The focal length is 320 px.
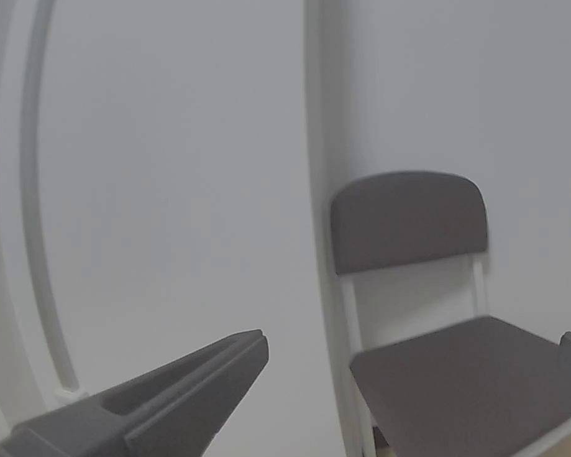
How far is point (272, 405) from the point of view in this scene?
23.54 inches

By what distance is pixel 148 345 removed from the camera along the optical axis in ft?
2.100

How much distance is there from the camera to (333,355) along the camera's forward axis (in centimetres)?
58.7

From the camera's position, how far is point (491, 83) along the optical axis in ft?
2.123

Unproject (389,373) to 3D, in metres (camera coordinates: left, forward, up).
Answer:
(-0.174, 0.557, -0.274)

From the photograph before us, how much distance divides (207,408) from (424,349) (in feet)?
2.079

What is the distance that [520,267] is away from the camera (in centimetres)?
70.5

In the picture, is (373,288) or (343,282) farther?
(373,288)

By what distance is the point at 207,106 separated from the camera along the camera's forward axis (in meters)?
0.538

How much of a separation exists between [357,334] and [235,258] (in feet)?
1.013

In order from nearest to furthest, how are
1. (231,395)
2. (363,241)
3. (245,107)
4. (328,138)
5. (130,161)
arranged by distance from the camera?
(231,395)
(245,107)
(130,161)
(363,241)
(328,138)

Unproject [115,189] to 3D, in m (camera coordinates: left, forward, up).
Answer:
(0.318, 0.601, 0.062)

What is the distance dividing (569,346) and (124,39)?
0.743 m

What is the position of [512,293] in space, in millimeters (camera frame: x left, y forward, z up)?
(-591, 722, -199)

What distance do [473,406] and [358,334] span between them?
298 mm

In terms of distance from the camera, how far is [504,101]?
0.646 metres

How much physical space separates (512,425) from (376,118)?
0.689 metres

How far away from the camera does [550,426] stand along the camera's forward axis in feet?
1.030

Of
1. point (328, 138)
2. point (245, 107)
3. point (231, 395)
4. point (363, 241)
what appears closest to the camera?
point (231, 395)

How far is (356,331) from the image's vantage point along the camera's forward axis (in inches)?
26.46

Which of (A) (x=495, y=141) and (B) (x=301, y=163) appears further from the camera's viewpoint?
(A) (x=495, y=141)

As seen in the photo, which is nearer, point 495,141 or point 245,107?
point 245,107

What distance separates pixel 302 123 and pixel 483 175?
0.503 m
